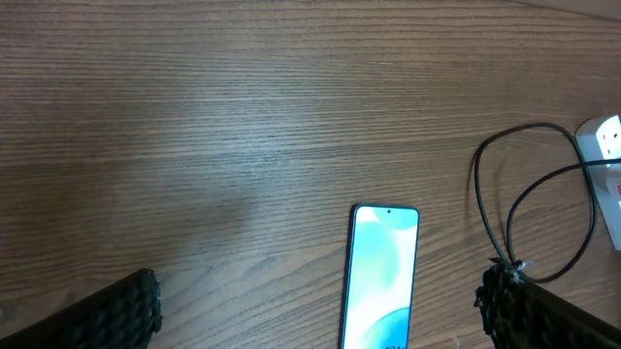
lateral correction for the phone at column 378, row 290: Right.
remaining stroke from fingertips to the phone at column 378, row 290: 6.1 in.
